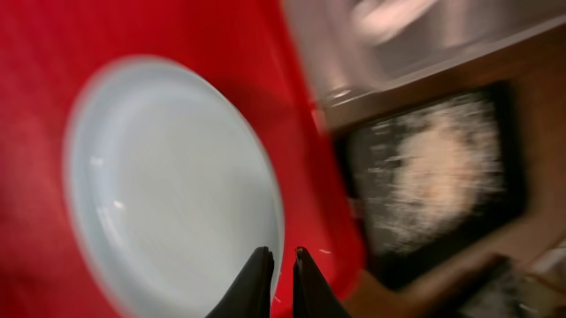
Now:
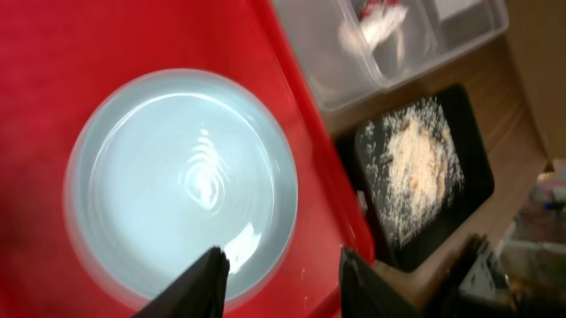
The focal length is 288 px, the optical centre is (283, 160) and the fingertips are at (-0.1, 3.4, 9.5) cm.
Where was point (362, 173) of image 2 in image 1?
[354, 178]
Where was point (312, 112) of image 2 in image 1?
[306, 106]
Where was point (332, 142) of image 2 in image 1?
[329, 140]
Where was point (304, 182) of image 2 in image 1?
[292, 181]
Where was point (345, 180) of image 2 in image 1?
[338, 184]
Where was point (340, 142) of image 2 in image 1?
[336, 142]
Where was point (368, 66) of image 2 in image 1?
[362, 65]
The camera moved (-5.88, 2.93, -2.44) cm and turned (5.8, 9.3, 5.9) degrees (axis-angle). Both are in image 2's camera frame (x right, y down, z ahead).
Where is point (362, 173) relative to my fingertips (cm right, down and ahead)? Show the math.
Match in image 1: (354, 178)
Lens distortion: small
Without the rotation = (354, 178) rotated by (-5.8, -9.3, -5.9) degrees = (309, 202)
Parallax in x = 309 − 362 = -53 px
Pixels from centre = 309 − 283 = 26 px
Depth = (focal length × move right − pixels from centre × move ahead) / parallax = (288 × (-5.88) − 26 × (-2.44)) / (-53) = (-1693.44 − (-63.44)) / (-53) = -1630 / (-53) = 30.8 cm
Right of the camera = (x − centre x) × depth / focal length = (362 − 283) × 30.8 / 288 = 8.4 cm
Down from the camera = (y − centre y) × depth / focal length = (173 − 160) × 30.8 / 288 = 1.4 cm
Offset = (right, down, depth) − fingertips = (8.4, 1.4, 30.8) − (-0.1, 3.4, 9.5) = (8.5, -2.0, 21.3) cm
Would closing now pinch that exact spot? no
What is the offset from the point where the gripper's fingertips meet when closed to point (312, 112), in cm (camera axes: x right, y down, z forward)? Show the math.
Match in image 1: (306, 106)
Lens distortion: small
Without the rotation = (306, 106) rotated by (-5.8, -9.3, -5.9) degrees = (255, 136)
Parallax in x = 255 − 312 = -57 px
Pixels from centre = 255 − 283 = -28 px
Depth = (focal length × move right − pixels from centre × move ahead) / parallax = (288 × (-5.88) − (-28) × (-2.44)) / (-57) = (-1693.44 − 68.32) / (-57) = -1761.76 / (-57) = 30.9 cm
Right of the camera = (x − centre x) × depth / focal length = (312 − 283) × 30.9 / 288 = 3.1 cm
Down from the camera = (y − centre y) × depth / focal length = (112 − 160) × 30.9 / 288 = -5.1 cm
Offset = (right, down, depth) − fingertips = (3.1, -5.1, 30.9) − (-0.1, 3.4, 9.5) = (3.2, -8.5, 21.4) cm
Would closing now pinch that exact spot? no
